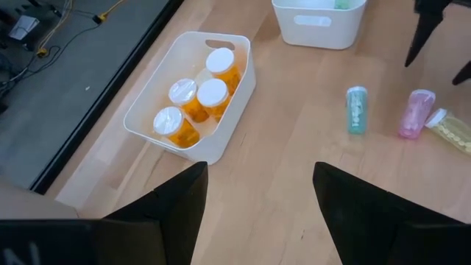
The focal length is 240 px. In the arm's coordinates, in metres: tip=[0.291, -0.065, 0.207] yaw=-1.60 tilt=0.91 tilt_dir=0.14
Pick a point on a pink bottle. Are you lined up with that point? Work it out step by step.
Pink bottle: pixel (421, 99)
Where the gripper would land if lowered vertically: (285, 241)
Offset right in the picture ≈ 0.192 m
Offset up in the picture ≈ 0.156 m
Picture right, in the arm's axes = (cos(yaw), sin(yaw)) = (cos(-1.60), sin(-1.60)) = (-0.029, -1.000)
Picture up, in the arm's axes = (-sin(yaw), cos(yaw)) = (1.000, -0.029)
Move = offset right * picture right + offset up * picture up = 0.192 * (-0.029, -1.000) + 0.156 * (1.000, -0.029) = (0.150, -0.197) m
Target = tip + move = (0.291, -0.065) + (0.150, -0.197) = (0.441, -0.262) m
Length of the move = sqrt(0.150^2 + (-0.197)^2) = 0.248 m
Lined up (within 0.02 m)? 0.248 >= 0.02, so no
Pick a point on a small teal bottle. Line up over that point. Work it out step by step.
Small teal bottle: pixel (357, 93)
Where the gripper would land if lowered vertically: (285, 241)
Offset right in the picture ≈ 0.122 m
Offset up in the picture ≈ 0.182 m
Picture right, in the arm's axes = (cos(yaw), sin(yaw)) = (cos(-1.60), sin(-1.60)) = (-0.029, -1.000)
Picture up, in the arm's axes = (-sin(yaw), cos(yaw)) = (1.000, -0.029)
Move = offset right * picture right + offset up * picture up = 0.122 * (-0.029, -1.000) + 0.182 * (1.000, -0.029) = (0.178, -0.127) m
Target = tip + move = (0.291, -0.065) + (0.178, -0.127) = (0.469, -0.192) m
Length of the move = sqrt(0.178^2 + (-0.127)^2) = 0.219 m
Already lined up (within 0.02 m)? 0.219 >= 0.02, so no
